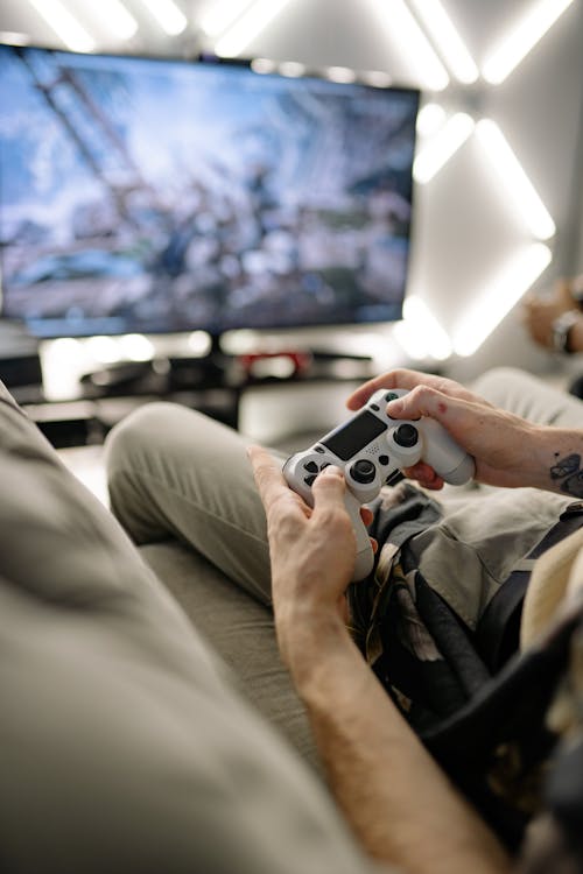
How far off is the white game controller @ (377,460) from pixel (512,718)? 28.8 centimetres
What is the depth value of the white game controller @ (377,460)? 89.5 centimetres
Could you figure out which of pixel (478,437) and pixel (328,712) is farther away? Pixel (478,437)
Depth reading at pixel (512,718)? 66.4 centimetres
